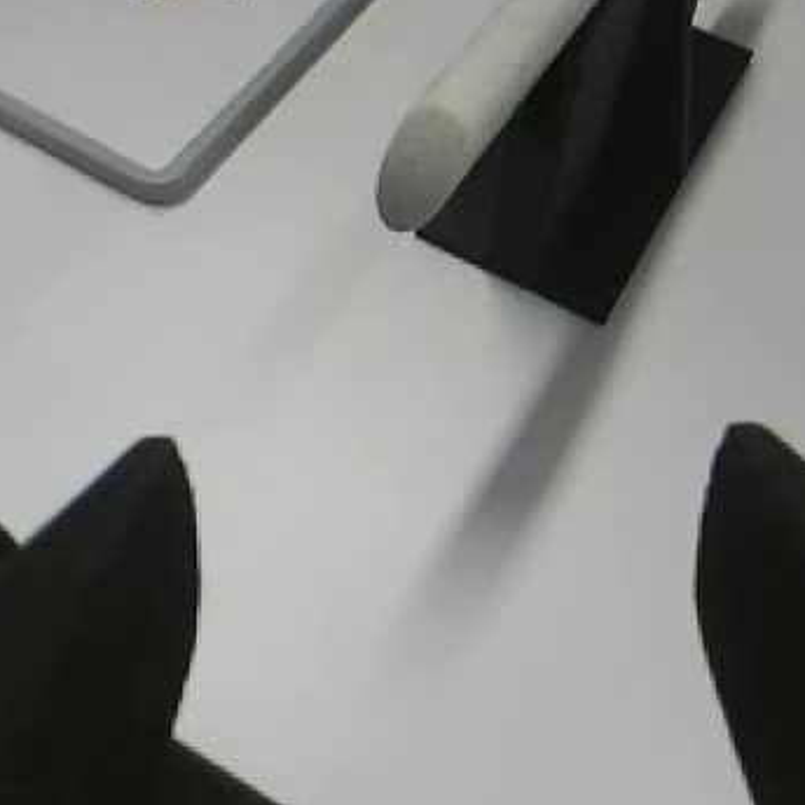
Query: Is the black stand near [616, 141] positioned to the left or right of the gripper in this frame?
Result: right
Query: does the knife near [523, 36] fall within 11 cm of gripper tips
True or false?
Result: False
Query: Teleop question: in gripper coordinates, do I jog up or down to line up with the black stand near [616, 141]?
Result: down
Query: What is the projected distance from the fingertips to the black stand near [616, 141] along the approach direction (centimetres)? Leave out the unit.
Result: 31.8
